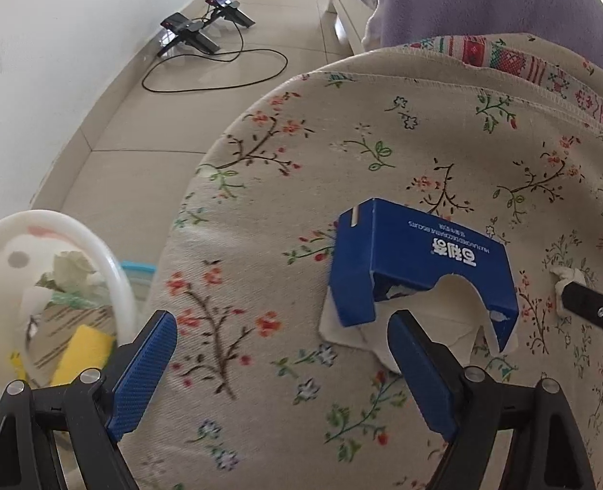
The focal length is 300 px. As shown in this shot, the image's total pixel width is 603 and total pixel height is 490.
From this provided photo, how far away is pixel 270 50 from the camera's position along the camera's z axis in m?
0.860

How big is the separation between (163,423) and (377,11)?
30.1 cm

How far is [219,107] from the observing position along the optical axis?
667 millimetres

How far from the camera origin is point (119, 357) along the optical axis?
0.074m

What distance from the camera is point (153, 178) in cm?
53.6

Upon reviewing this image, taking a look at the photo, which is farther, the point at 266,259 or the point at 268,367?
the point at 266,259

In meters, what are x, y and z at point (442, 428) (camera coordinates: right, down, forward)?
(0.039, 0.049, 0.062)

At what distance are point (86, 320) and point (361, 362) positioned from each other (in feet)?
0.565

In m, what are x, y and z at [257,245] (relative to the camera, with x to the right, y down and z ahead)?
(-0.021, 0.000, 0.143)

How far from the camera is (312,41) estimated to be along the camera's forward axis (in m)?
0.944

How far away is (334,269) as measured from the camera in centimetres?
13.6

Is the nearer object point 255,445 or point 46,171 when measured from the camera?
point 255,445

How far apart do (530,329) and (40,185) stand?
71.1 centimetres

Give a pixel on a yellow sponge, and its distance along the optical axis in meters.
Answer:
(80,352), 0.115 meters

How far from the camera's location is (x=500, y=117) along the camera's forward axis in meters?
0.141

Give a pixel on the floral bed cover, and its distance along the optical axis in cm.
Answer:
(273, 198), 15.7 cm

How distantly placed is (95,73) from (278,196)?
0.682 meters

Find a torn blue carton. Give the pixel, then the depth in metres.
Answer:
[419, 260], 0.124 metres

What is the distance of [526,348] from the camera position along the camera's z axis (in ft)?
0.460

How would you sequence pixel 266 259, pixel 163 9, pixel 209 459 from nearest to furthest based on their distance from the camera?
pixel 209 459, pixel 266 259, pixel 163 9
